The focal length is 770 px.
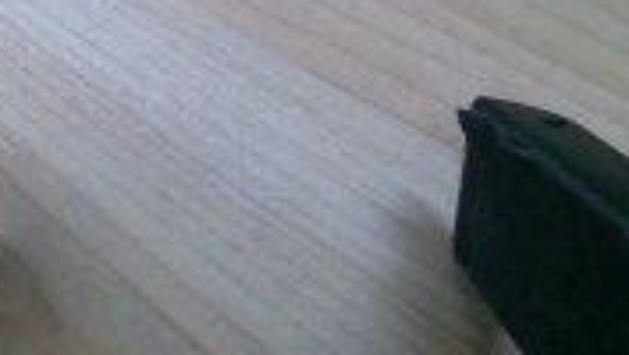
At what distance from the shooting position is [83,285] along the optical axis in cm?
10.4

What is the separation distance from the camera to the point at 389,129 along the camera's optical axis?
122 mm

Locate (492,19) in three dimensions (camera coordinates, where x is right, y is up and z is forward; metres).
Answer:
(0.029, 0.027, 0.134)

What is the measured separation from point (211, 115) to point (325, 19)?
0.027m

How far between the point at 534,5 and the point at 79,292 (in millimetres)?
89

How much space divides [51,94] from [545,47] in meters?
0.080

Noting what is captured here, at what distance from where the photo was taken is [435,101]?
126 mm

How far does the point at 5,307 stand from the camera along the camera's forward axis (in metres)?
0.100

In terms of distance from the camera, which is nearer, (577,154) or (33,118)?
(577,154)

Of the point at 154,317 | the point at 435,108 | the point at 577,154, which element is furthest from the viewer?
the point at 435,108

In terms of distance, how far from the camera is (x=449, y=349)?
11.0cm

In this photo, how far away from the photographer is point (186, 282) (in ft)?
0.350

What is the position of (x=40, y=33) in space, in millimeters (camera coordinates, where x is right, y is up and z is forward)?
(-44, 23, 118)

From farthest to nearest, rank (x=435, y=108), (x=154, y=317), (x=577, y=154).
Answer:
(x=435, y=108), (x=154, y=317), (x=577, y=154)

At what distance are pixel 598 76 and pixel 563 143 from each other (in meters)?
0.053

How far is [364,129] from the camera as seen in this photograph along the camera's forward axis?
0.398ft

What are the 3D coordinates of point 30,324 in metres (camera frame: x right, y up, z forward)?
(-0.038, -0.020, 0.100)

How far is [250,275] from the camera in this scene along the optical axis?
109 mm

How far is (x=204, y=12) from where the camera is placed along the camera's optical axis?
125 mm

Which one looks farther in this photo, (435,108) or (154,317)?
(435,108)

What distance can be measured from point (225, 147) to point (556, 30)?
6.0 centimetres
